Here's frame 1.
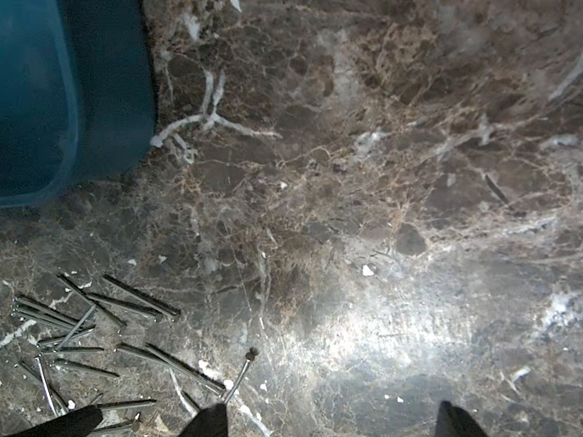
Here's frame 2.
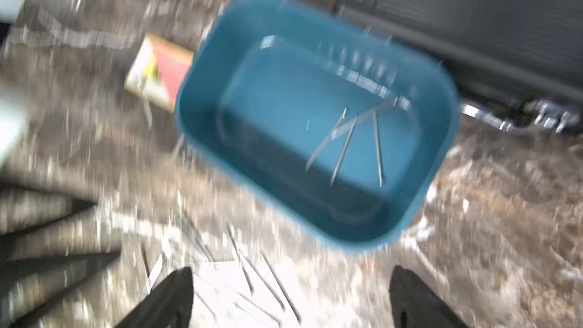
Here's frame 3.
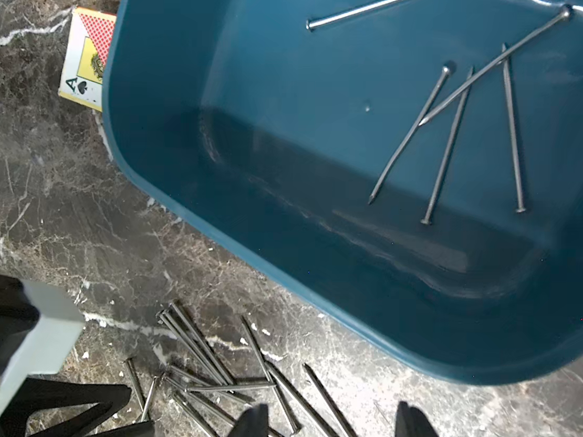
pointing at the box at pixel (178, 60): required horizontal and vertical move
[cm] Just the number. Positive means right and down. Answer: [-9.2, -7.3]
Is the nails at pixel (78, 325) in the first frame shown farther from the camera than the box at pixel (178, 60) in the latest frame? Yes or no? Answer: yes
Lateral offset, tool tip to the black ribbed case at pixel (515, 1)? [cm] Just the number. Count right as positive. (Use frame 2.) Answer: 18.0
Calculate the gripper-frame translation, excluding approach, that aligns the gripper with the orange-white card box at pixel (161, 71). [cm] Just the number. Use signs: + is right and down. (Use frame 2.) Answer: [-16.7, -1.0]
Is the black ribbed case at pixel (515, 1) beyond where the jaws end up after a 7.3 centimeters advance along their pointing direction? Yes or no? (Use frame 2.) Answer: yes
